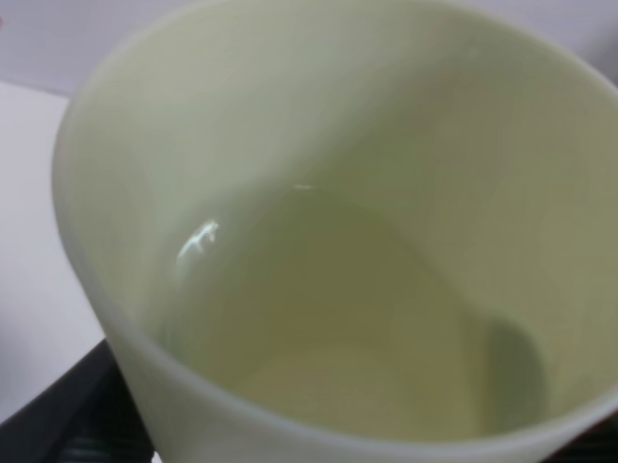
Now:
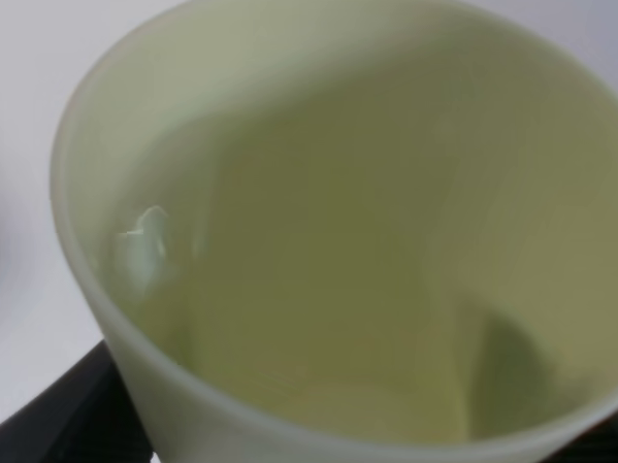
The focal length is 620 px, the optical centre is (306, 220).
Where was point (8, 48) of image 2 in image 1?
[0, 257]
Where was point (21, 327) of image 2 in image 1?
out of view
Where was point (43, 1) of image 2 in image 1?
[19, 206]
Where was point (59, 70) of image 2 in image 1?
[47, 256]
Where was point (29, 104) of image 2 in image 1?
[30, 294]
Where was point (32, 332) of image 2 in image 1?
out of view
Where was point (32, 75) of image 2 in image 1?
[26, 270]
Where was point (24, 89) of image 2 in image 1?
[22, 284]
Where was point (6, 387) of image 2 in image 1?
out of view
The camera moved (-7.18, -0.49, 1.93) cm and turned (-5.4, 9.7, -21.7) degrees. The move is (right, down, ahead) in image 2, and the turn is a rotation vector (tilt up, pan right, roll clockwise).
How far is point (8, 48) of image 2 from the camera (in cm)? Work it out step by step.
Same point in image 1: (0, 257)
Lens distortion: small
With the camera's turn undone = (0, 257) rotated by (5.4, -9.7, 21.7) degrees = (-124, 50)
Shift in x = -124 − 8 = -132 px
Pixels from centre = -124 − 306 = -430 px
Depth = (focal length × move right − pixels from centre × move ahead) / shift = (620 × (-7.18) − (-430) × 1.93) / (-132) = (-4451.6 − (-829.9)) / (-132) = -3621.7 / (-132) = 27.4 cm
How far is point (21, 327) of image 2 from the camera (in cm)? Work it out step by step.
Same point in image 1: out of view, so can't triangulate
Depth by eye ≈ 25.3 cm
